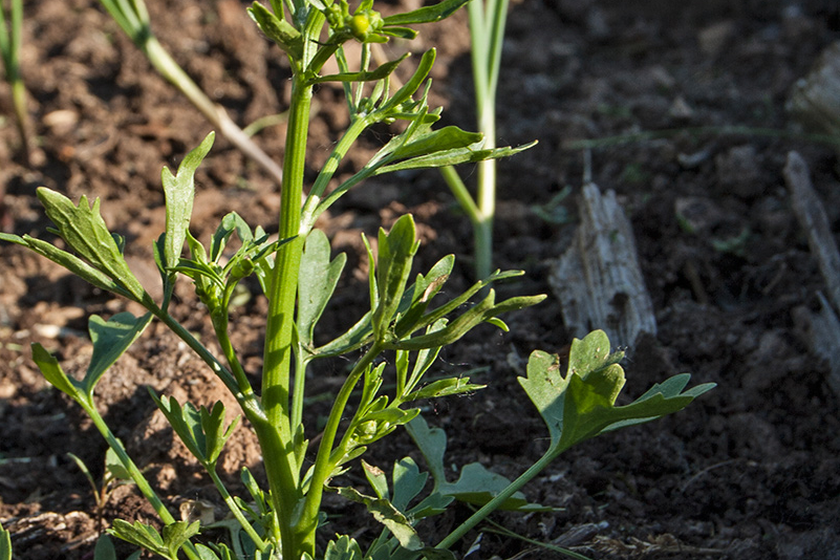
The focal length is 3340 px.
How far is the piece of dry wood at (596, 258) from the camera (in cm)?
130.9
